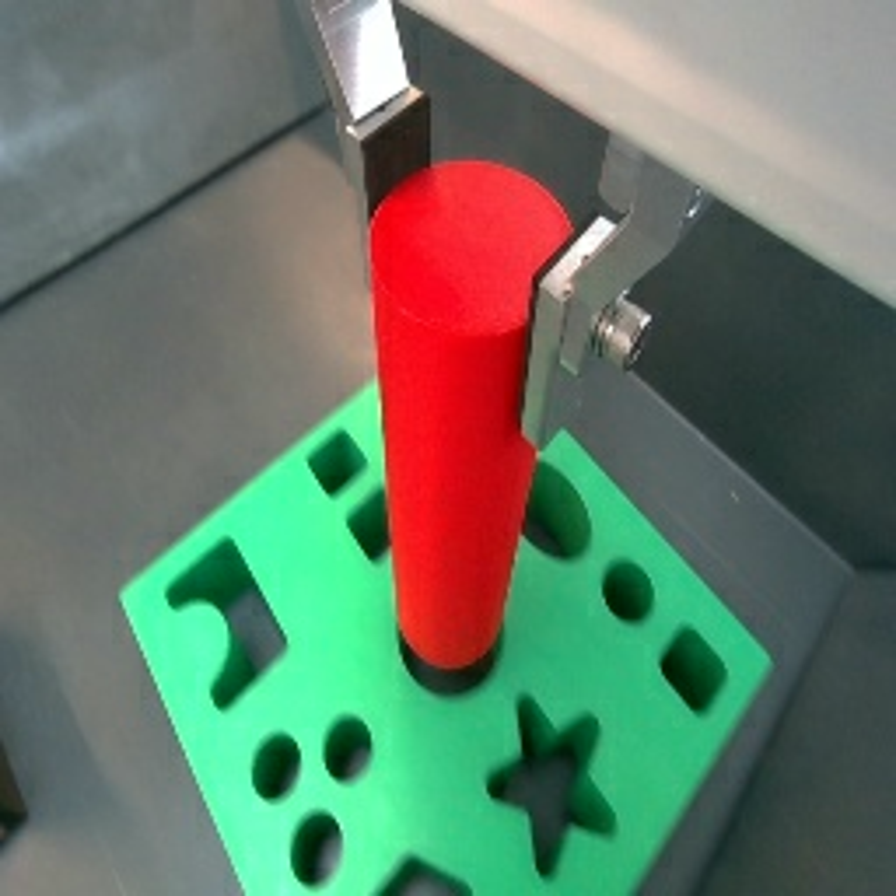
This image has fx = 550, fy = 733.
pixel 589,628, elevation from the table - 5.0 cm
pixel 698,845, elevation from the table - 0.0 cm
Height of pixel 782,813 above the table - 2.0 cm
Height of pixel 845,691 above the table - 2.3 cm
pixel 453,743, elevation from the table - 5.0 cm
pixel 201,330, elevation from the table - 0.0 cm
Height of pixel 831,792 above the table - 3.2 cm
